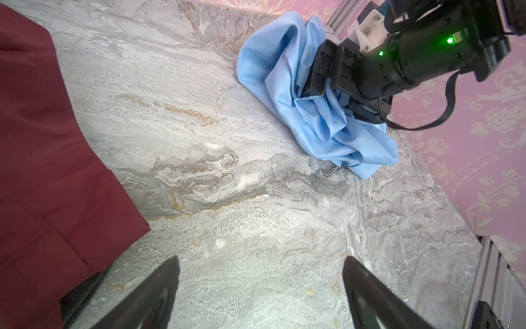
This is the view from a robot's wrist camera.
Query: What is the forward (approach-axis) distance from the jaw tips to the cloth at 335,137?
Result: About 23.1 cm.
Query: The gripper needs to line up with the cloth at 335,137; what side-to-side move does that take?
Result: Right: 12.7 cm.
